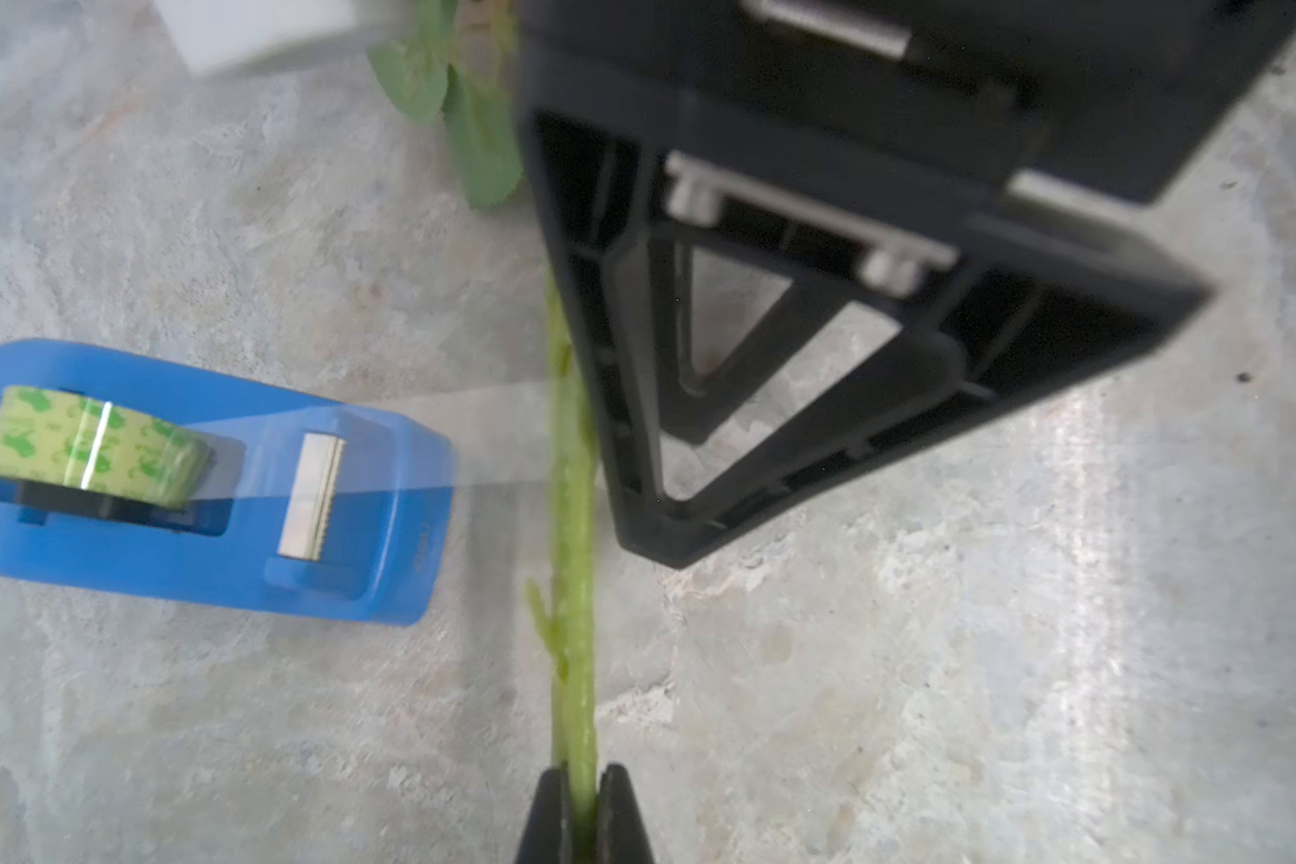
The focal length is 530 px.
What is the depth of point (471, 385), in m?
0.157
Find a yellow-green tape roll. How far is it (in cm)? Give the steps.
Pixel: (61, 439)
Edge pixels: (87, 489), (103, 402)
Size in the image = sqrt((103 - 87)**2 + (489 - 402)**2) = 88 px
Real size ~ 1.8 cm
Distance from the camera = focal length * real size / size in the image = 530 * 1.8 / 88 = 10.8 cm
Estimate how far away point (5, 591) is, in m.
0.175
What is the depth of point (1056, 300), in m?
0.050
